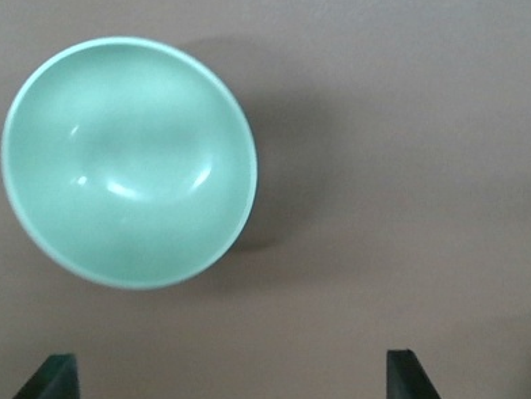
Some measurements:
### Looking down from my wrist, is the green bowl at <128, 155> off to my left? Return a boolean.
True

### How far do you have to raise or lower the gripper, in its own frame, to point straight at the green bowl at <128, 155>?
Up: 0.048m

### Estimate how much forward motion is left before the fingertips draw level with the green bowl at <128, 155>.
0.169m

